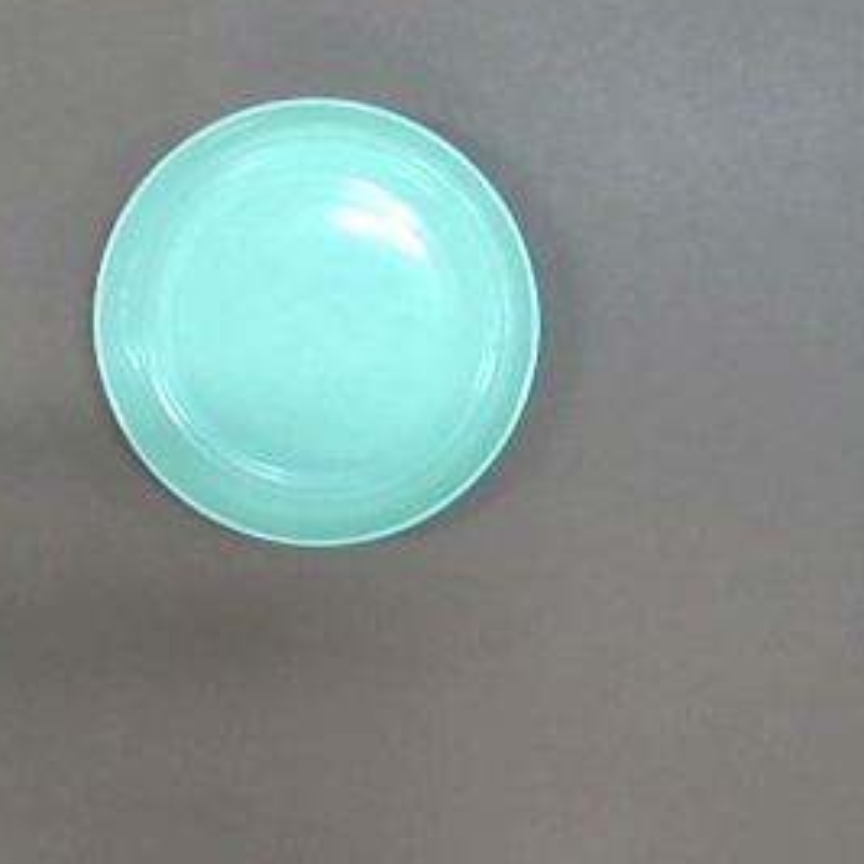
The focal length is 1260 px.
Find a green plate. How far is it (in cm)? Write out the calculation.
Pixel: (312, 321)
Edge pixels: (315, 98), (315, 545)
Apparent span = 545 − 98 = 447 px
True span ≈ 19.8 cm
Distance from the camera = focal length × true span ÷ apparent span = 1260 × 19.8 ÷ 447 = 55.8 cm
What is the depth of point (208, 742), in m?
0.621
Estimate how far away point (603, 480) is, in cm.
58.8
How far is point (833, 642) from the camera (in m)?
0.599
